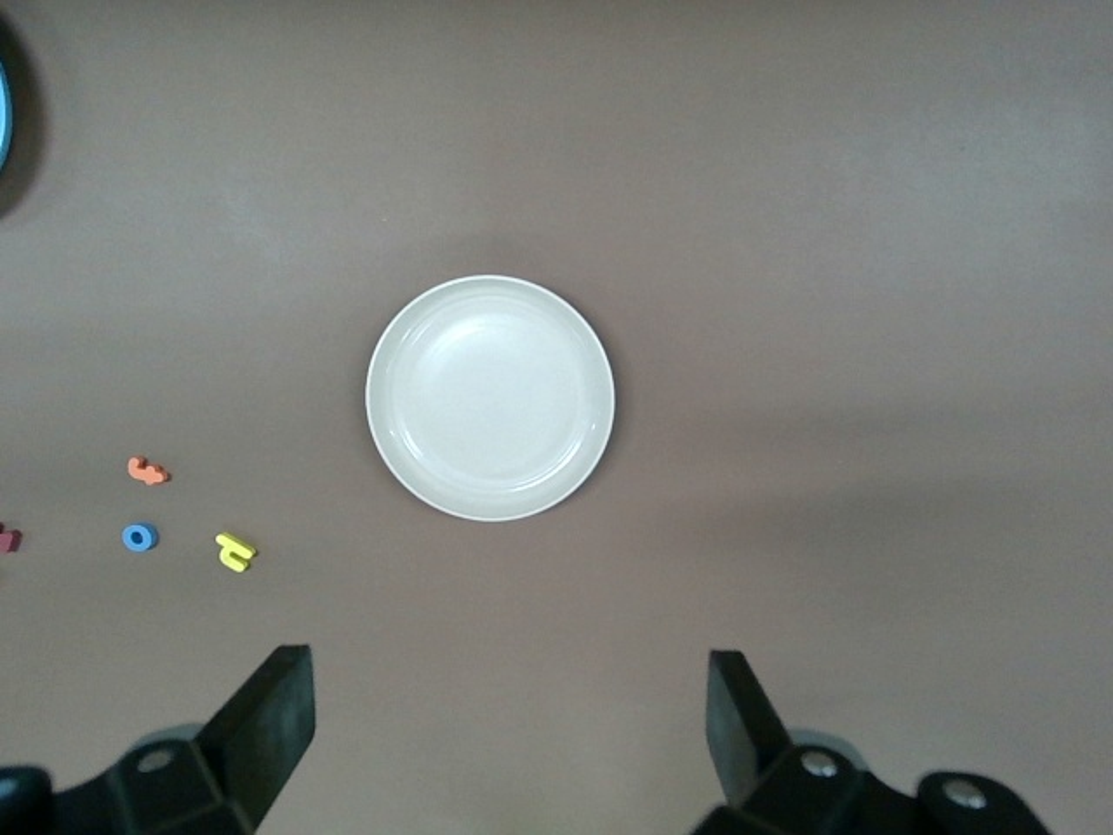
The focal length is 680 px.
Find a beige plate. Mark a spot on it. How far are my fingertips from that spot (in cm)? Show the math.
Where the fingertips would meet: pixel (516, 665), depth ≈ 16.4 cm
Beige plate: pixel (491, 397), depth ≈ 55.6 cm
Ahead = object depth - fingertip depth = 55.6 - 16.4 = 39.2 cm
Right of the fingertips ≈ -4.7 cm
Down from the fingertips ≈ -7.8 cm
Total distance = sqrt(ahead^2 + right^2 + down^2) = sqrt(39.2^2 + (-4.7)^2 + (-7.8)^2) = 40.2 cm
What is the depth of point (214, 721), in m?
0.115
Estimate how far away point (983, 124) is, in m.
0.516
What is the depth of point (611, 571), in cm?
58.5
